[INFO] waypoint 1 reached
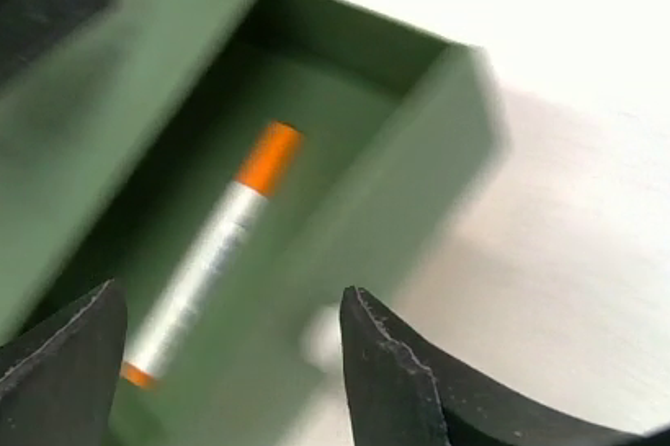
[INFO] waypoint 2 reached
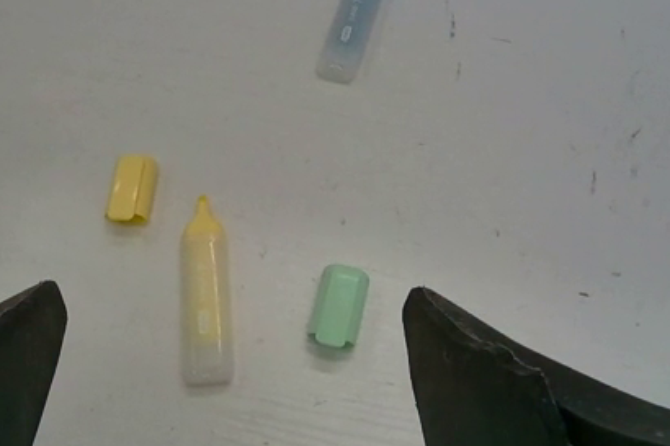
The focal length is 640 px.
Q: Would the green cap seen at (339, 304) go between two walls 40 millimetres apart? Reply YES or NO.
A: YES
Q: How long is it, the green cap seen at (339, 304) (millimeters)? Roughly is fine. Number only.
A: 43
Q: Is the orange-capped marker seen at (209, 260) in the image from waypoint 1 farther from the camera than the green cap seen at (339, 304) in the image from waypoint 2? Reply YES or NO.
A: NO
